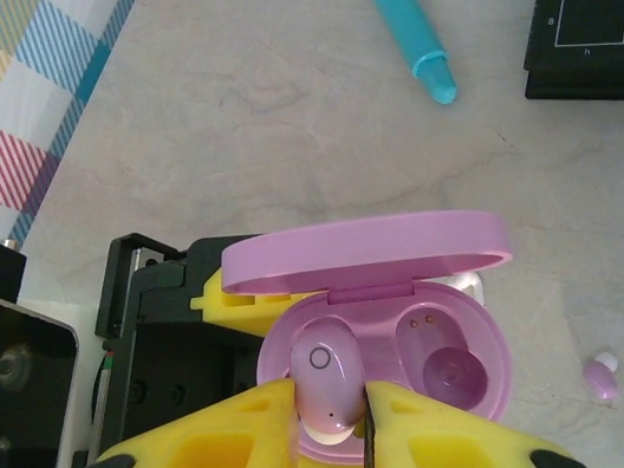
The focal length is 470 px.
Question: If the small pink-purple oval earbud at (326, 371) had to go to where the pink charging case at (379, 324) is, what would the move be in the camera's left/right, up/down and forward/back directions? Round it.
Answer: 1 cm right; 0 cm up; 2 cm forward

Question: I'm curious, is the small pink-purple oval earbud wider than 3 cm? (Y/N)
Answer: N

